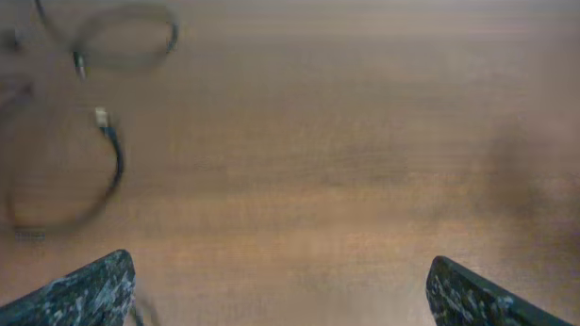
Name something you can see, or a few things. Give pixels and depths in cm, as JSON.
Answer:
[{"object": "small pale plug", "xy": [100, 114], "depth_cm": 39.5}]

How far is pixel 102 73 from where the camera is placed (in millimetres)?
431

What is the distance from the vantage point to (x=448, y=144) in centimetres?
40.7

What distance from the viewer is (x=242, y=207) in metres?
0.341

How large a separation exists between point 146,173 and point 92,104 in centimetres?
14.0

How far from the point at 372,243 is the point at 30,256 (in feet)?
1.142

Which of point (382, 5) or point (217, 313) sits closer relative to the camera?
point (217, 313)

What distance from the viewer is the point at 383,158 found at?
1.274 feet

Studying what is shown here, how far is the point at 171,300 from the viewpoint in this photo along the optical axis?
288 millimetres

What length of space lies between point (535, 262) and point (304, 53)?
0.402 meters

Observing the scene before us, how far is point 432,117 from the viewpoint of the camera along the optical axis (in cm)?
43.1

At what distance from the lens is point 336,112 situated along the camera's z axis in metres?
0.423

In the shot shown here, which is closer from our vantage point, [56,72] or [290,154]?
[290,154]

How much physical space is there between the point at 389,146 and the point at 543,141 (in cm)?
22.1

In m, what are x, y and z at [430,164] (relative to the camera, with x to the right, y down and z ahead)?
(0.178, 0.002, 0.388)

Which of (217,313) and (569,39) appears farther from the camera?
(569,39)

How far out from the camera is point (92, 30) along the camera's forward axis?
478 mm

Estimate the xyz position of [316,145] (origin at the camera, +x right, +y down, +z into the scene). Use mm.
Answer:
(34, -22, 392)
